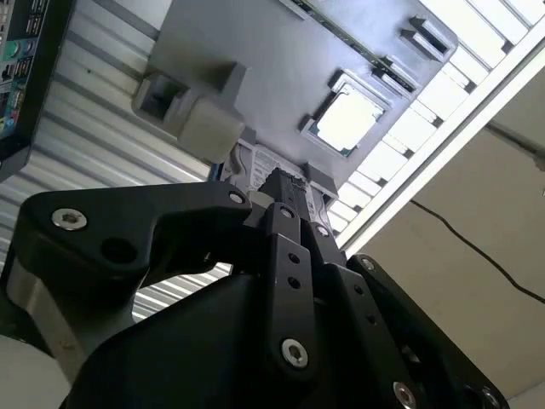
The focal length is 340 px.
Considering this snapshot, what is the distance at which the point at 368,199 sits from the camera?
0.37 m

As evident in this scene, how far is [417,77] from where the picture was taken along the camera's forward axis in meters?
0.29

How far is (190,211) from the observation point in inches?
3.70

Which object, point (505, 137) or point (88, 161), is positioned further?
point (505, 137)

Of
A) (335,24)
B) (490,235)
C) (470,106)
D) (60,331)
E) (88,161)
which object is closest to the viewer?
(60,331)

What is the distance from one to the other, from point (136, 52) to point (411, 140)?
270 mm

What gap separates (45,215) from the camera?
6.9 cm

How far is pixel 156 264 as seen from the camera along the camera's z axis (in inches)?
3.67

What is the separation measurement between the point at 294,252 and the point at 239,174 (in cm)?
15.7

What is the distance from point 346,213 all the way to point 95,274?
33.8 cm

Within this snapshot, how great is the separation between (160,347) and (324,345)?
0.128 ft

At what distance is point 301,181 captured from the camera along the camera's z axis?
16.8cm

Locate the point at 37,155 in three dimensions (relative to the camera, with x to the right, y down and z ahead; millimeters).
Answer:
(-240, -48, 342)

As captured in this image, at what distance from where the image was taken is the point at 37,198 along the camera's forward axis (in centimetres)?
7.2

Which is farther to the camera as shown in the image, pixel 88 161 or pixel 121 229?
pixel 88 161

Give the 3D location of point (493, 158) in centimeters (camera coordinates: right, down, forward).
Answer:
(83.3, -16.7, 125.2)

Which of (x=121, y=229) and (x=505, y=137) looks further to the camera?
(x=505, y=137)

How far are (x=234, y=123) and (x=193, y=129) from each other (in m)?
0.02

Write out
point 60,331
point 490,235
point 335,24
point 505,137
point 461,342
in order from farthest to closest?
point 461,342 → point 490,235 → point 505,137 → point 335,24 → point 60,331

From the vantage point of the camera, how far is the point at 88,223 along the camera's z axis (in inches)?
2.86

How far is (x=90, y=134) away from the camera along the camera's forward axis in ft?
1.08

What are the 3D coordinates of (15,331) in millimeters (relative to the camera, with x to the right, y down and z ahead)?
(-59, 30, 77)

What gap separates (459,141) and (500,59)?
0.08 m
